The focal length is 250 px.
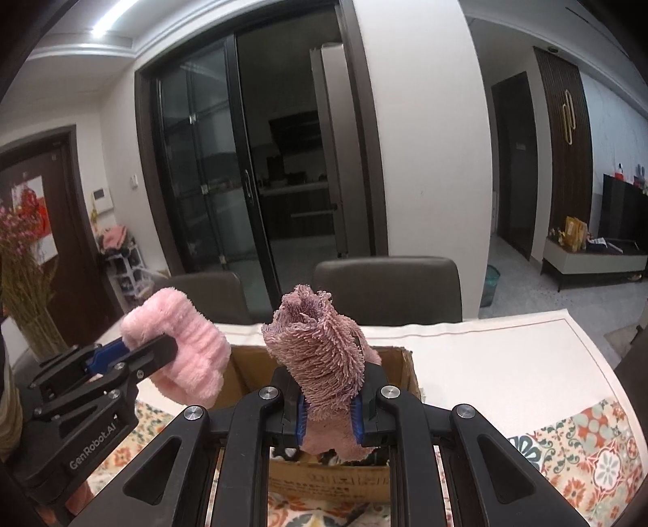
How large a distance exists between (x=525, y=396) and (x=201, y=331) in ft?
1.544

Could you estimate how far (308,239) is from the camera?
10.357 ft

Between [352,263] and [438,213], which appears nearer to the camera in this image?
[352,263]

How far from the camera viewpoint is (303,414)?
75 mm

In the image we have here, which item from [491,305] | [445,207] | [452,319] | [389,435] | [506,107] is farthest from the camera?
[506,107]

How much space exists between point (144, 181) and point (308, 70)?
6.563 feet

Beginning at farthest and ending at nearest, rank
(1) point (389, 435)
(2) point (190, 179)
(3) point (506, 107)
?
1. (3) point (506, 107)
2. (2) point (190, 179)
3. (1) point (389, 435)

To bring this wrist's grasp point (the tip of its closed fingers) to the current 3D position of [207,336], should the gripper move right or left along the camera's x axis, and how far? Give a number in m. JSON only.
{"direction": "left", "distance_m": 0.086}

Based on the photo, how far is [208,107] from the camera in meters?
1.143

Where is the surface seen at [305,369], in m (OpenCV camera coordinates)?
(-0.007, 0.030, 0.078)

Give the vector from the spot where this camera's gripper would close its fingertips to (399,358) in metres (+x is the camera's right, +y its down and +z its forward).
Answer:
(0.082, 0.056, 0.143)

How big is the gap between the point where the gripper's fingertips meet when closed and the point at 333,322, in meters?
0.051

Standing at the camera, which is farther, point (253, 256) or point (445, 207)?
point (253, 256)

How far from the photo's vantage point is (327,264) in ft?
2.008

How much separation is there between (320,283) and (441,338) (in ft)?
1.012

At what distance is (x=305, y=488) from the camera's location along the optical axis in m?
0.189

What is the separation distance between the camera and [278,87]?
83.51 inches

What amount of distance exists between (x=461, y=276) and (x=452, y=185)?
0.526 meters

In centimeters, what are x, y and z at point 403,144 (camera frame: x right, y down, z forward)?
(36.0, -64.5, 102.9)

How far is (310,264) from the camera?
279.4 cm

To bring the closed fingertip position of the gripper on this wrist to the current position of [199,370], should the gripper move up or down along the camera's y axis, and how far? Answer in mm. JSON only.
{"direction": "down", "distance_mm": 24}

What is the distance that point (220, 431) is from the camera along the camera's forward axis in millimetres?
62

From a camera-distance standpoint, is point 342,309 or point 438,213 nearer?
point 342,309

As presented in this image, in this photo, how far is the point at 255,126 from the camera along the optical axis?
241.0 cm

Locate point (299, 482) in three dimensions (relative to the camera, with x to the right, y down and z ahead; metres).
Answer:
(-0.027, 0.193, 0.178)

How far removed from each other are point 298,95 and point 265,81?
0.451m

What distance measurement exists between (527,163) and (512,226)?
915mm
